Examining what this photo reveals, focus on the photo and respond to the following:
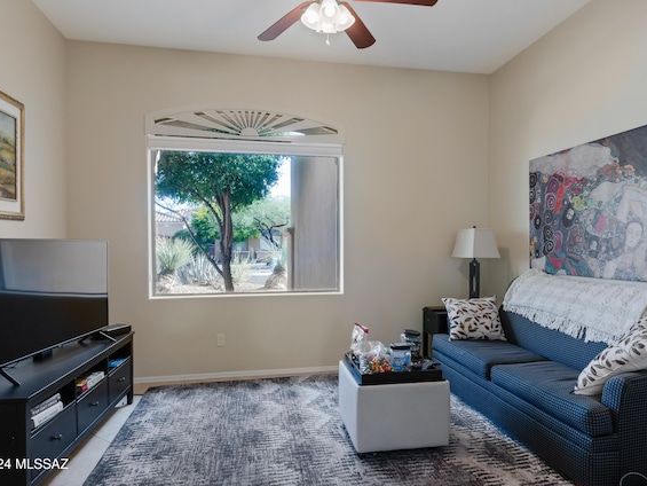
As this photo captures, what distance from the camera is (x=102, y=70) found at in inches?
144

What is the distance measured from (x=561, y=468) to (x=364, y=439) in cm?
102

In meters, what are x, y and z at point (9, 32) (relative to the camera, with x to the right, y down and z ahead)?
(-2.05, -1.38, 2.75)

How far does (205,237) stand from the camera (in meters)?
3.97

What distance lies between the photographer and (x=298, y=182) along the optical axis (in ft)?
13.5

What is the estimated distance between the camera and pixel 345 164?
13.3 ft

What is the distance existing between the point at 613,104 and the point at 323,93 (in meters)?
2.39

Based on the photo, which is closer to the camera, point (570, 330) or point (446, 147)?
point (570, 330)

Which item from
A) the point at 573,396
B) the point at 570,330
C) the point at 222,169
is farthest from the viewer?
the point at 222,169

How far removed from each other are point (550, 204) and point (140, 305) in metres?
3.65

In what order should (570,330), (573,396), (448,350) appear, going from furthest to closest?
(448,350)
(570,330)
(573,396)

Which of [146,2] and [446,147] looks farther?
[446,147]

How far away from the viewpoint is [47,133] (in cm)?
329

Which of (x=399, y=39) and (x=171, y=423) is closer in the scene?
(x=171, y=423)

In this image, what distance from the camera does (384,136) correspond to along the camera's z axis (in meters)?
4.10

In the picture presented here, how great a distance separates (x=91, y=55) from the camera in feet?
11.9

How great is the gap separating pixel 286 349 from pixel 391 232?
1537 mm

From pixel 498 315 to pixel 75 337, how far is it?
316 centimetres

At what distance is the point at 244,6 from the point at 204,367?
3025 mm

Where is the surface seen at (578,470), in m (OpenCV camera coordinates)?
(1.24, 1.11, 1.96)

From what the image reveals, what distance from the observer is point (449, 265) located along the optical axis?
13.8 ft

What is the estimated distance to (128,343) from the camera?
3183 mm

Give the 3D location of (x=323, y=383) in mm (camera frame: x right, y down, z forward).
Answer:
(3, 1227, 3590)
